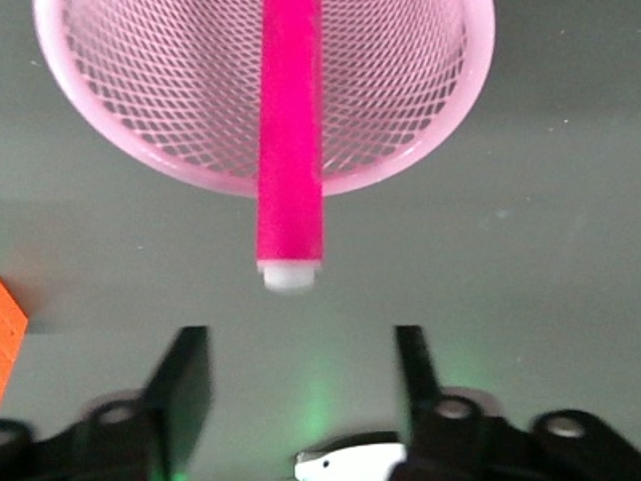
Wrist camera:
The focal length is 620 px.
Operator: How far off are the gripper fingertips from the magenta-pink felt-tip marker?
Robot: 8.0 cm.
